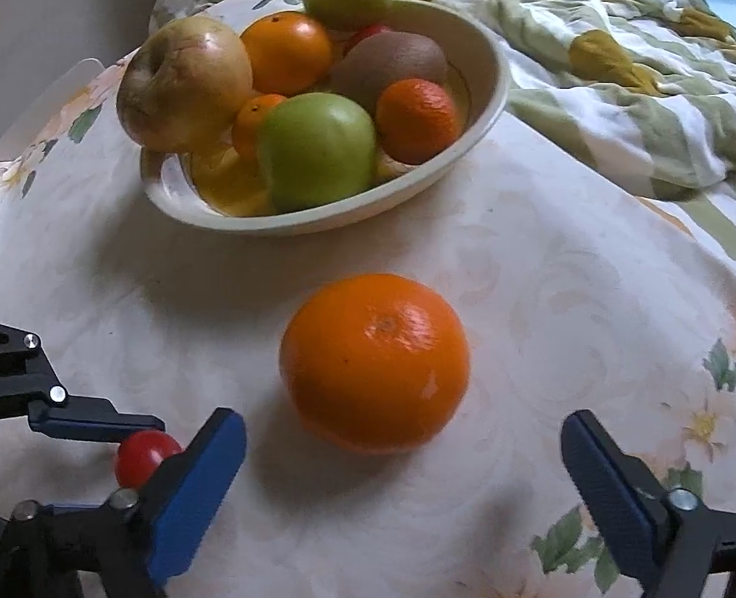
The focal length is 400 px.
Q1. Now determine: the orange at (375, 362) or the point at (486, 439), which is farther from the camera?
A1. point at (486, 439)

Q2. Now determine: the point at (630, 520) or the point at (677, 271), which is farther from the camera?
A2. point at (677, 271)

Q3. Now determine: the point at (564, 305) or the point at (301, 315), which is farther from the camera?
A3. point at (564, 305)

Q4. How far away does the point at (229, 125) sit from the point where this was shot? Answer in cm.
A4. 17.9

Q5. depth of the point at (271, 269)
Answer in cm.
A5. 17.6

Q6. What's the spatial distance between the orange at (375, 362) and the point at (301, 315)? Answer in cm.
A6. 3.0

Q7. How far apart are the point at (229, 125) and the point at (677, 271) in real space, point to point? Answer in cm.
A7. 22.6

